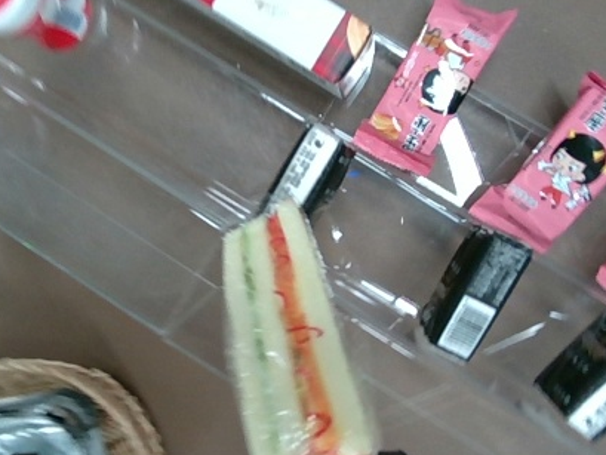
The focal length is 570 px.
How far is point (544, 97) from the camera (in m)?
0.43
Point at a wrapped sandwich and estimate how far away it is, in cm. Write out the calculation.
Position in the image: (292, 350)
Edge pixels: (230, 368), (339, 334)
Size in the image = √((339 - 230)² + (368 - 334)²) = 114 px
Actual size ≈ 5.6 cm
Depth = focal length · actual size / size in the image = 570 · 5.6 / 114 = 28.0 cm
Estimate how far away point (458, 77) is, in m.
0.37
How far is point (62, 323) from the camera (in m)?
0.52
